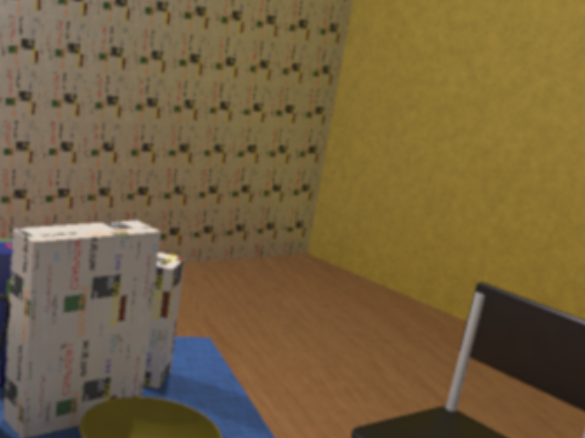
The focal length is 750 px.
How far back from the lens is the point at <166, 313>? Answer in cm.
109.7 centimeters
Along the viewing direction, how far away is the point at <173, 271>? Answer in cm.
109.3 centimeters
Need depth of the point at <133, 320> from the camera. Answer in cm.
99.2 centimeters
